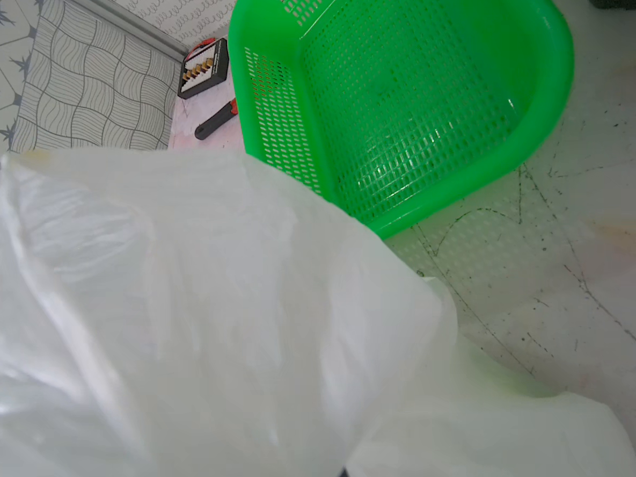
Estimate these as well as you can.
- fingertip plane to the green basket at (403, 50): 37.1 centimetres.
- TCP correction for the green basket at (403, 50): 11.9 centimetres right / 9.0 centimetres up.
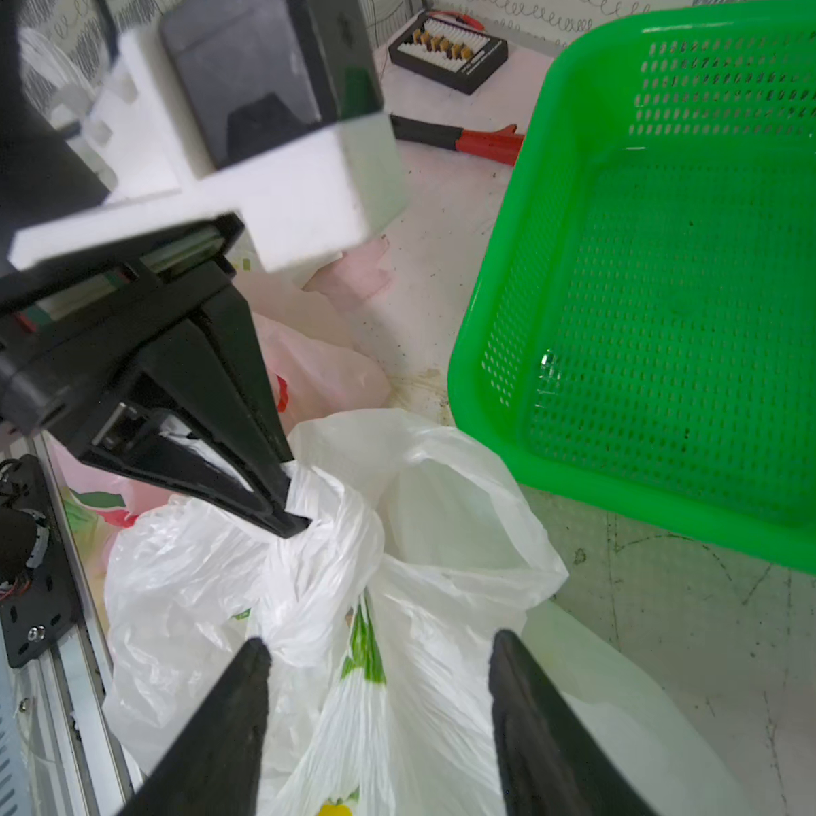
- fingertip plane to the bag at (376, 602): 4.7 centimetres.
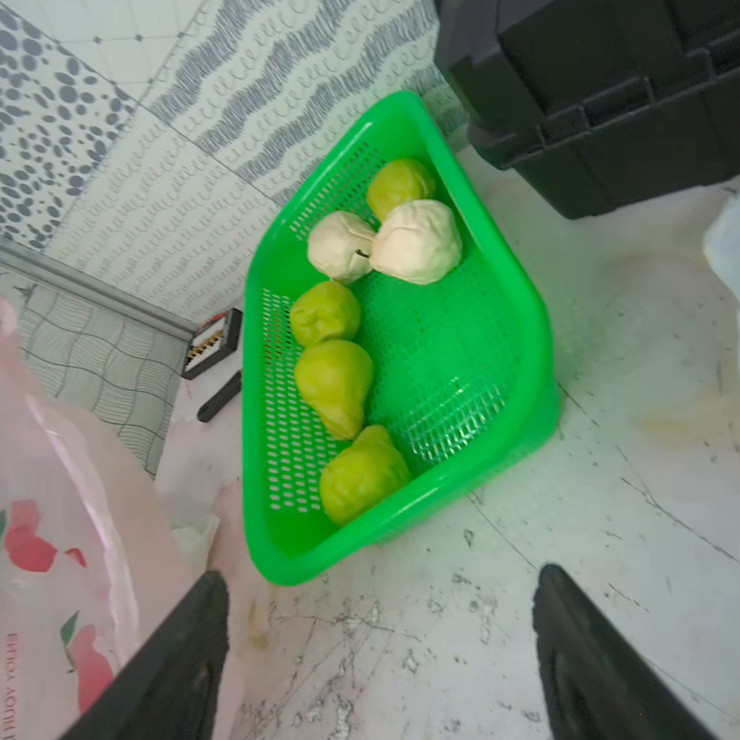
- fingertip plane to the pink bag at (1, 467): 16.2 centimetres.
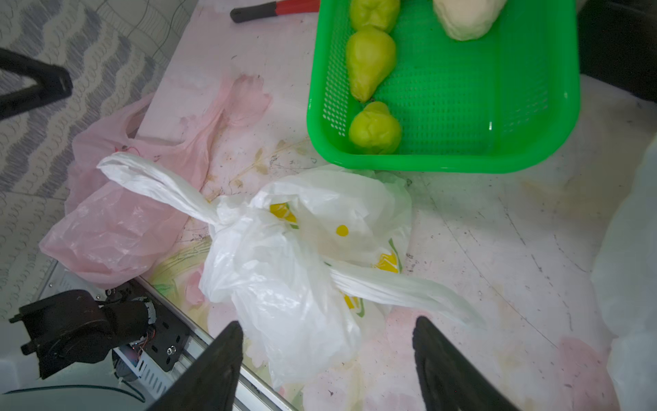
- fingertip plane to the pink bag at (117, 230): 21.6 centimetres.
